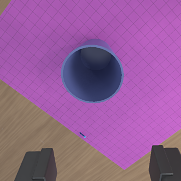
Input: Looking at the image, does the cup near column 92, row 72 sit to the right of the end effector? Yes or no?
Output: No
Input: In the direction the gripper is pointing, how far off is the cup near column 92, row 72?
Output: Close to 277 millimetres.
